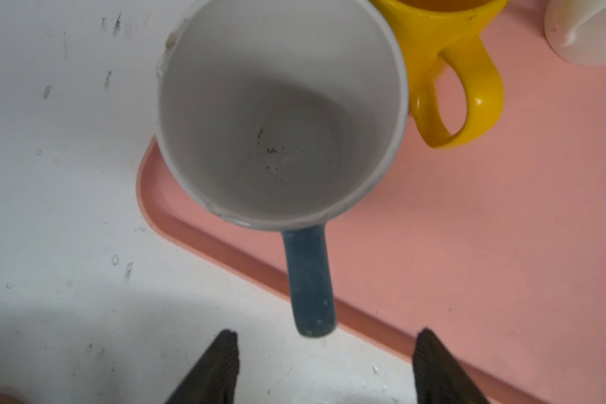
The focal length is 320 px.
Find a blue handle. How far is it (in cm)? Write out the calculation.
Pixel: (314, 302)
Edge pixels: (289, 285), (330, 279)
Size in pixels = sqrt((330 - 289)**2 + (285 - 279)**2) = 41 px
Real size ~ 1.4 cm
Depth = focal length * real size / size in pixels = 320 * 1.4 / 41 = 10.9 cm
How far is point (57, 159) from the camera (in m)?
0.203
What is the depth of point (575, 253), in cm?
19.7
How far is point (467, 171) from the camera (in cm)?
20.4
